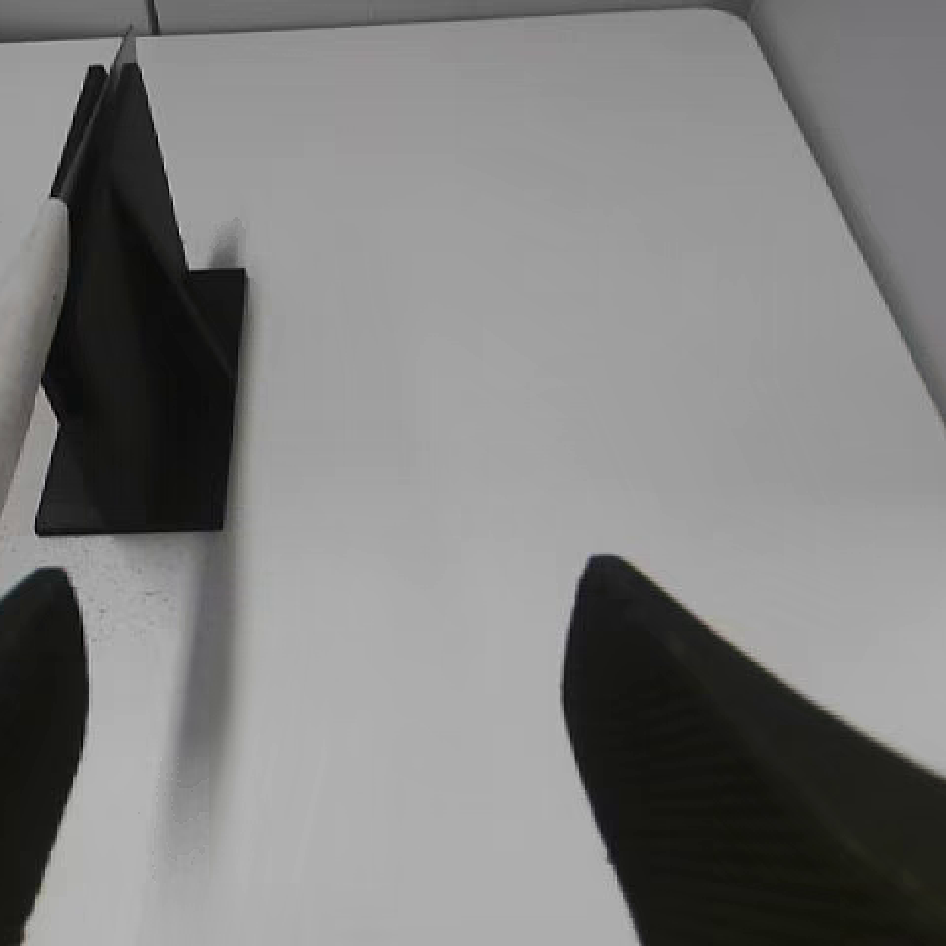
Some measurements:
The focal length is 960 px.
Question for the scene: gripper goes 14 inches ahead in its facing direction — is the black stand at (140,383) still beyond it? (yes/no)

No.

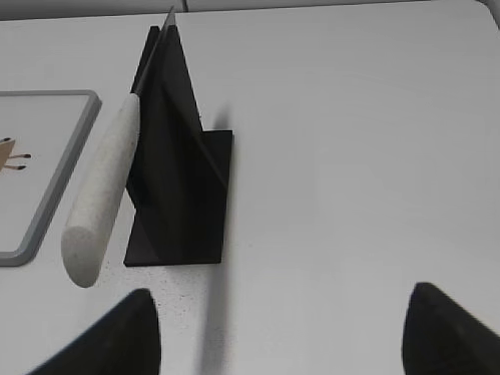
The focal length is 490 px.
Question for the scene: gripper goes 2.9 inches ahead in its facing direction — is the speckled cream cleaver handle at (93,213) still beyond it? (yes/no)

Yes.

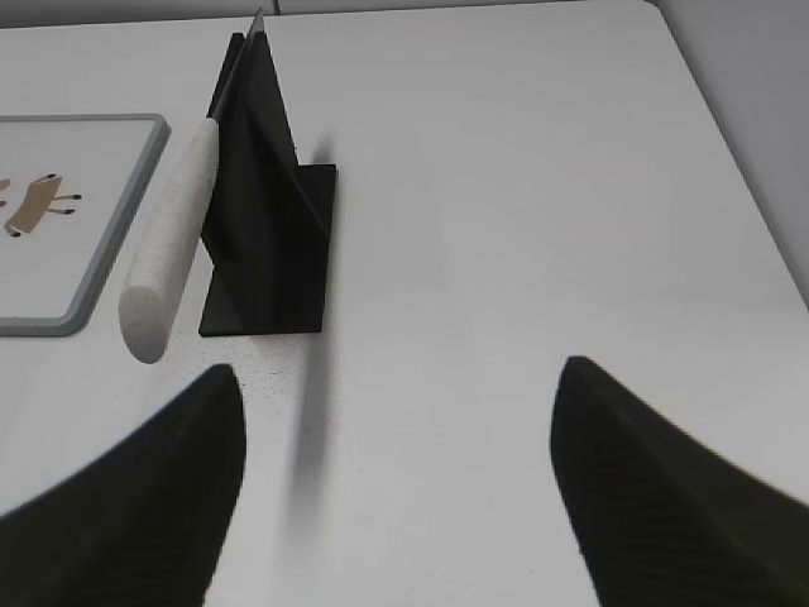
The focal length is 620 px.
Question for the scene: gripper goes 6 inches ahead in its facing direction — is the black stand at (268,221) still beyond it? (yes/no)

Yes.

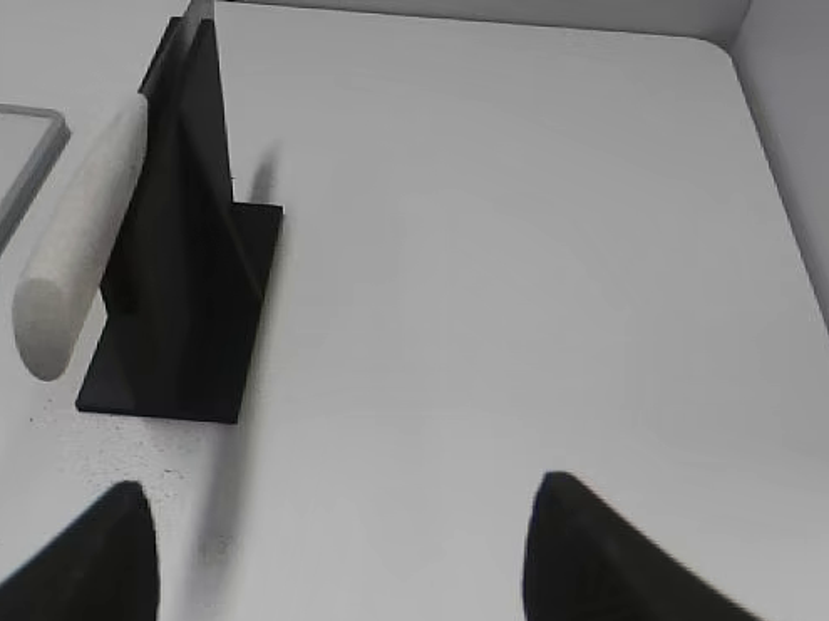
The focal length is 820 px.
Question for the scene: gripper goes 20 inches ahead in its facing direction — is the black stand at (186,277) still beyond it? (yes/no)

No.

